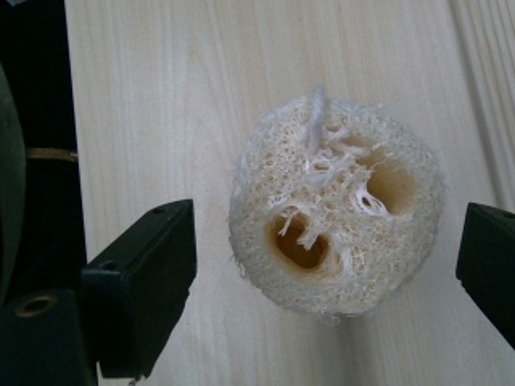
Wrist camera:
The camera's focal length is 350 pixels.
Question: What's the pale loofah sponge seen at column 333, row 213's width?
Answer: around 5.9 centimeters

